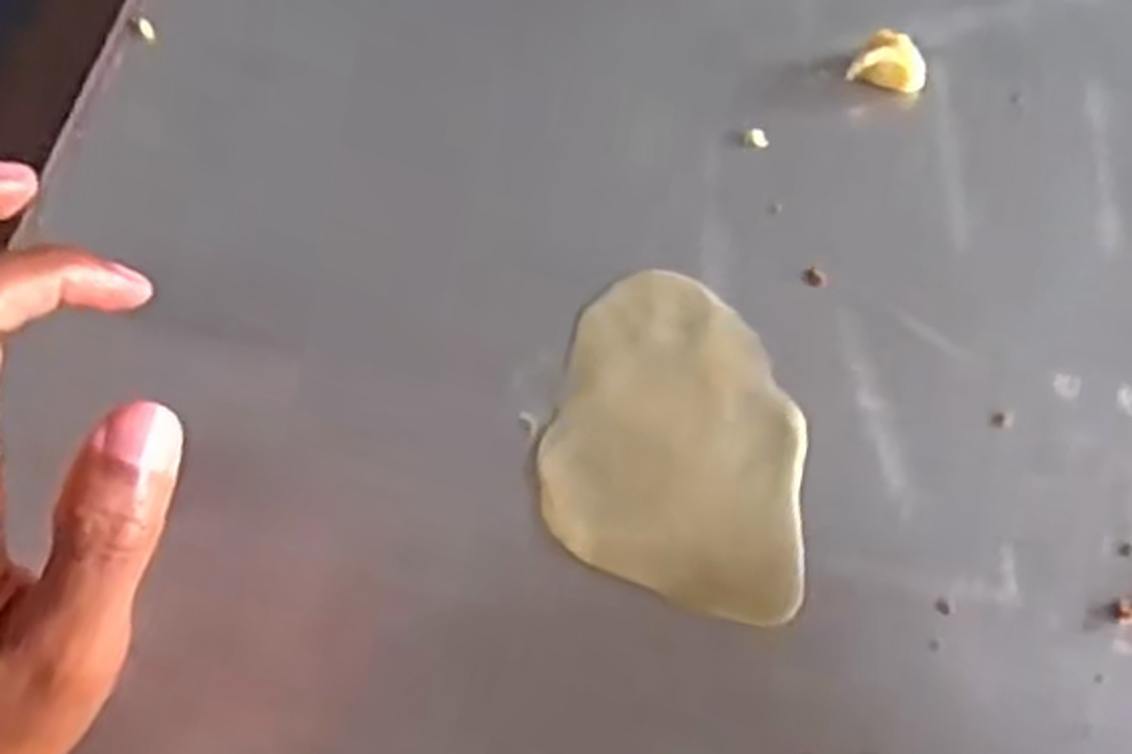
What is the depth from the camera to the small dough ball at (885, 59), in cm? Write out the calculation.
Edges: (845, 72), (926, 72)
Real span parallel to the image plane ~ 2.6 cm
Span in pixels = 926 - 845 = 81 px
Focal length ~ 1240 px
Depth = focal length * real span / span in pixels = 1240 * 2.6 / 81 = 39.8 cm
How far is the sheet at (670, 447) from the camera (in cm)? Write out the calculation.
Edges: (670, 271), (670, 602)
Real span parallel to the image plane ~ 9.4 cm
Span in pixels = 602 - 271 = 331 px
Depth = focal length * real span / span in pixels = 1240 * 9.4 / 331 = 35.2 cm
